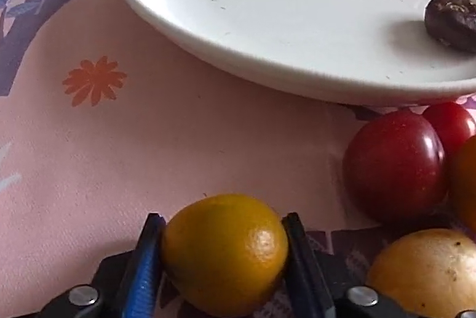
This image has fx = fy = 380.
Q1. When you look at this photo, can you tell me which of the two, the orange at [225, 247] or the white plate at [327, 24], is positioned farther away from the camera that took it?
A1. white plate

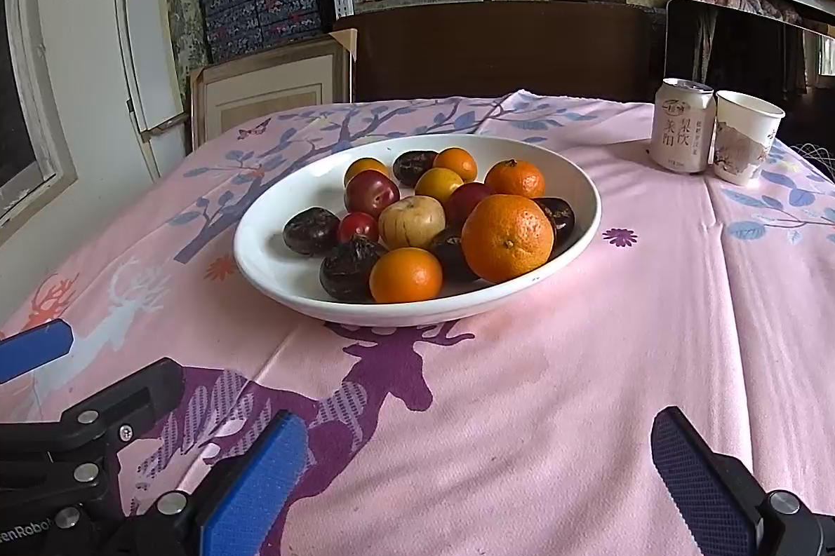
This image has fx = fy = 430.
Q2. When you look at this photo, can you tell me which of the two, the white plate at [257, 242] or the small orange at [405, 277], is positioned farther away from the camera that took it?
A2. white plate

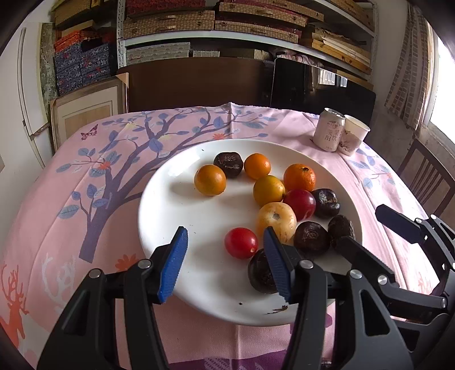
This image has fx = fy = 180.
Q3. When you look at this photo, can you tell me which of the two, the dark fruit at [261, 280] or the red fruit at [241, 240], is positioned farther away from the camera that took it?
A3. red fruit

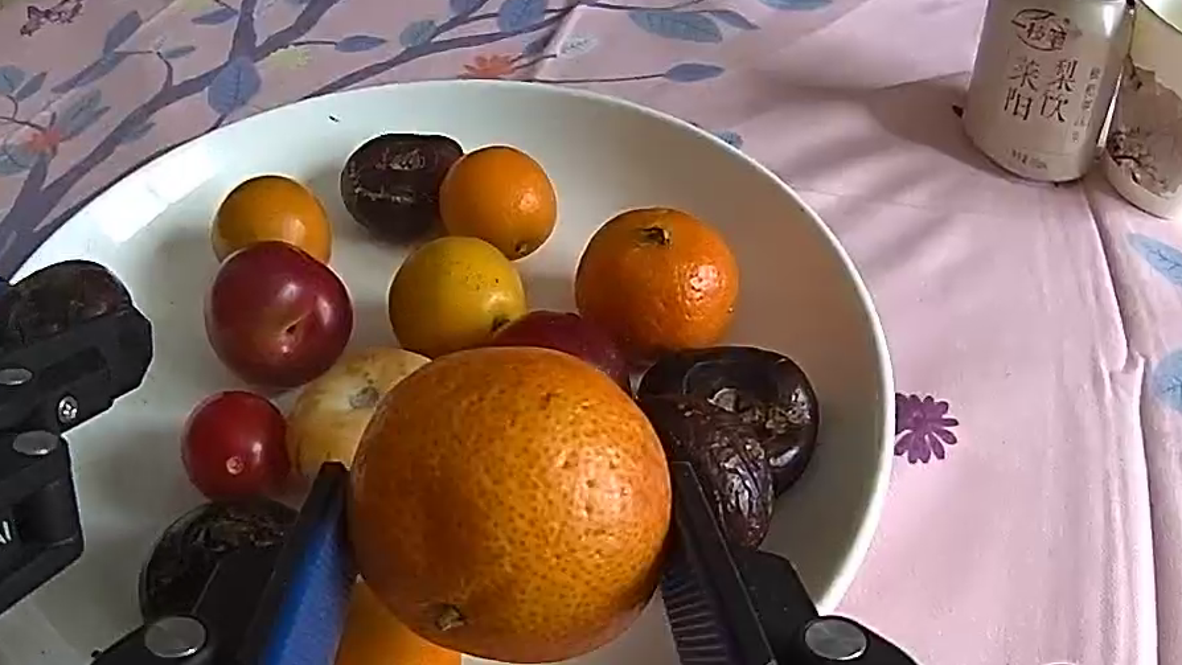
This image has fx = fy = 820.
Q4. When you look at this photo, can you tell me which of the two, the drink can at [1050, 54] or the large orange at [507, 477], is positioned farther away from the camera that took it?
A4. drink can

